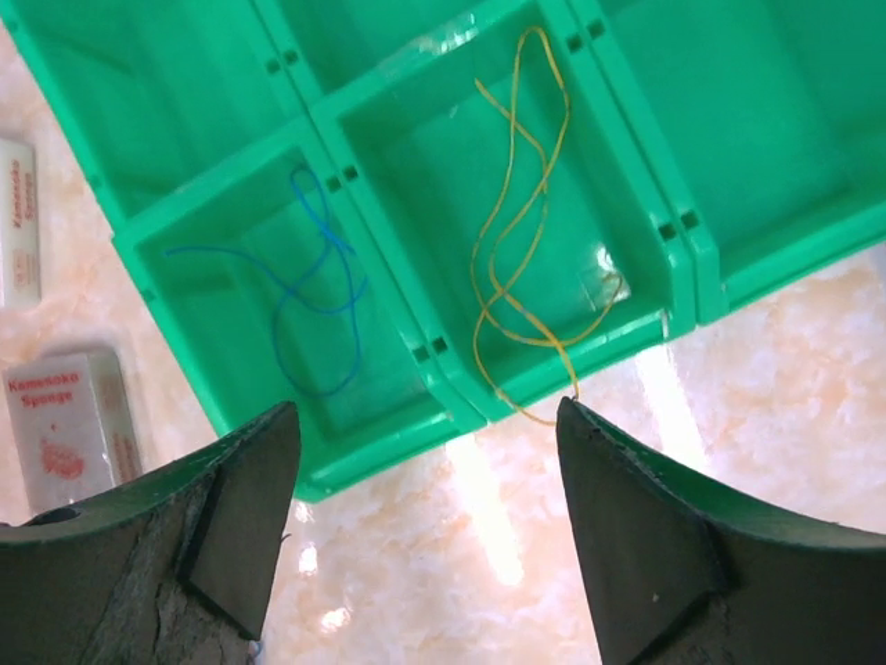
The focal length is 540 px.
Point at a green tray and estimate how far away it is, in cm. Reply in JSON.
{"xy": [416, 333], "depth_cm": 25.5}
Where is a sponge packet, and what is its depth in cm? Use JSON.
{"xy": [62, 416], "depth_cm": 35.4}
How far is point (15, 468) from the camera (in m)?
0.40
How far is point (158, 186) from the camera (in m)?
0.32
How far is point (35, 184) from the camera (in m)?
0.37
